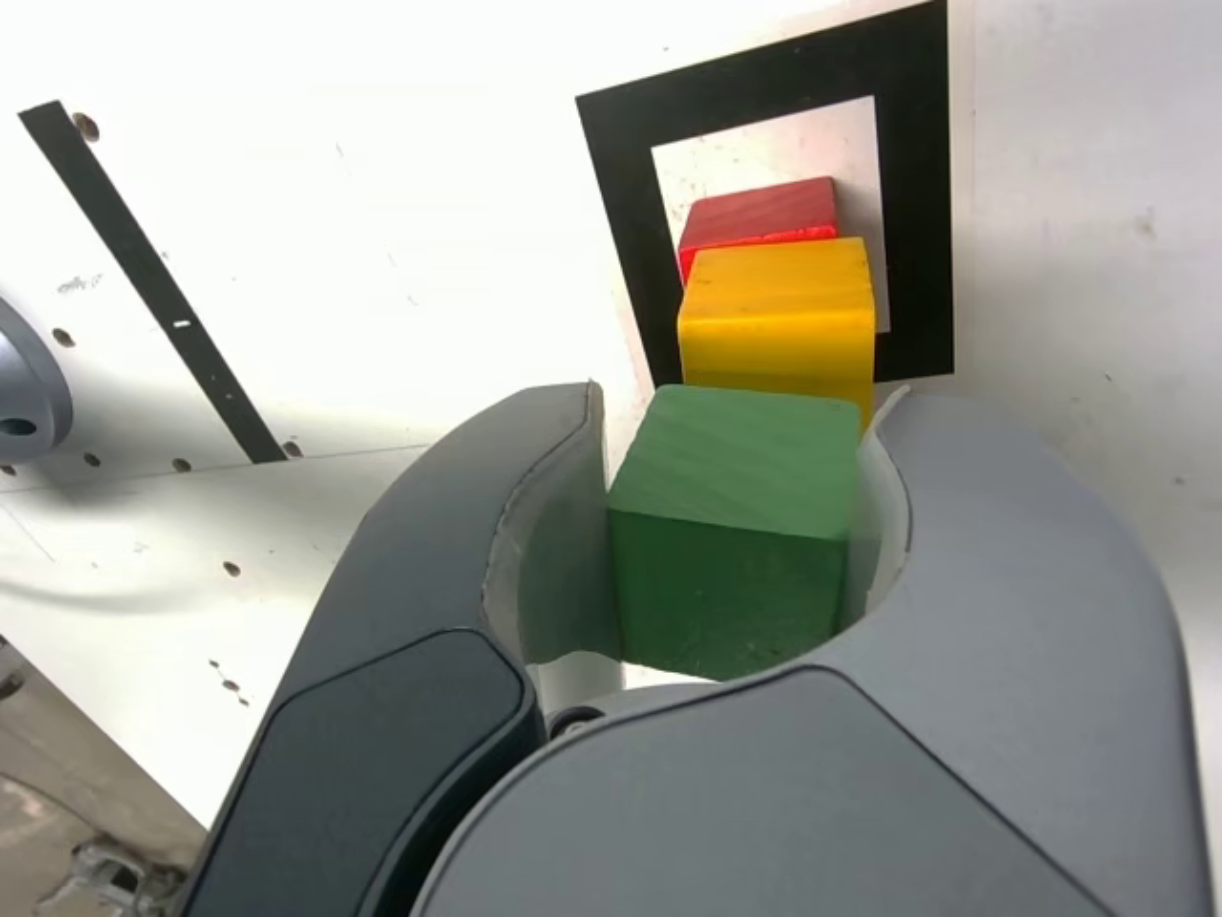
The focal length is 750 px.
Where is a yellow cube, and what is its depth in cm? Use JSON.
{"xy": [779, 318], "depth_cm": 15.5}
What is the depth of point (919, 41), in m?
0.185
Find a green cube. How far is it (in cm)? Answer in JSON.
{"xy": [736, 518], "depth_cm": 11.4}
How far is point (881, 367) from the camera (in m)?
0.240
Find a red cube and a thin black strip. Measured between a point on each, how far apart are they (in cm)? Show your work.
Red cube: at (762, 205), depth ≈ 20.3 cm
Thin black strip: at (153, 289), depth ≈ 28.3 cm
Gap in the image plane ≈ 21.6 cm
Depth gap = 28.3 − 20.3 = 8.0 cm
Straight-line distance = √(gap in the image plane² + depth gap²) = √(21.6² + 8.0²) = 23.0 cm
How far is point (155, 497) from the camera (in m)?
0.360
